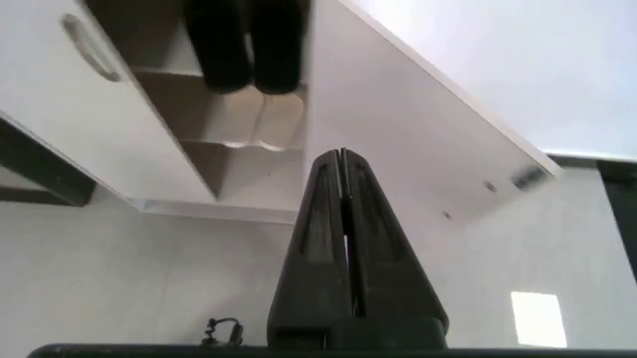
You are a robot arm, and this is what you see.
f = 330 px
How far back from the lens is the black slippers at pixel <224, 45>, in metres? No need to be exact. Tell me briefly.
0.52 metres from the camera.
distance from camera to the spot at <215, 272>, in metres? No need to be exact. Tell me briefly.
0.97 metres or so.
Estimate the real-world distance between the spot at <217, 258> and the black slippers at pixel <224, 45>. (in metres) No need to be exact. Tell me briefly.
Roughly 0.67 metres.
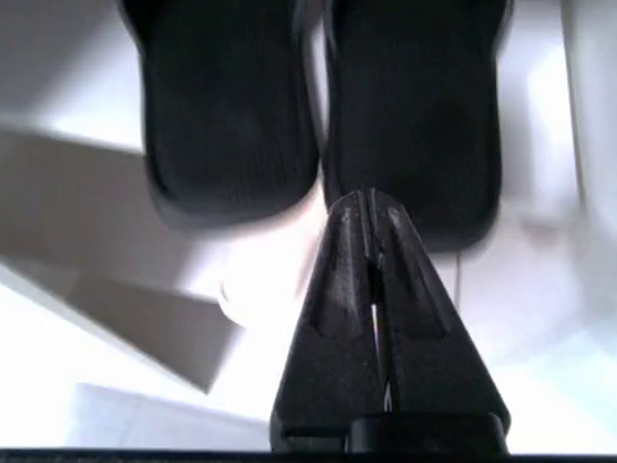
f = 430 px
How far back from the lens is the spot at <282, 37>, in metres? No need to be exact. Tell me briefly.
0.25 metres from the camera.
distance from camera to the spot at <353, 126>, in metres? No need to be exact. Tell me briefly.
0.23 metres or so.
Estimate the real-world distance between the spot at <282, 37> and the spot at <162, 54>. (in metres) No need to be exact. Tell me briefly.
Roughly 0.07 metres.
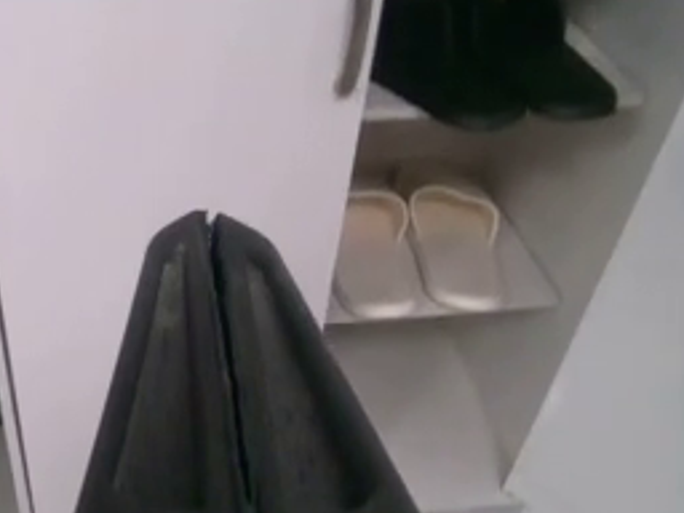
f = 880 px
How far back from the lens is the spot at <439, 444>, in metres? No need to be exact. Tell me briefly.
0.97 metres from the camera.
distance from camera to the spot at <442, 332>, in metres? No need to be exact. Tell me briefly.
1.07 metres or so.
Estimate the real-world distance between the spot at <482, 60> and the spot at <522, 89>. (in metres) No need to be exact. Tell me briefly.
Roughly 0.04 metres.
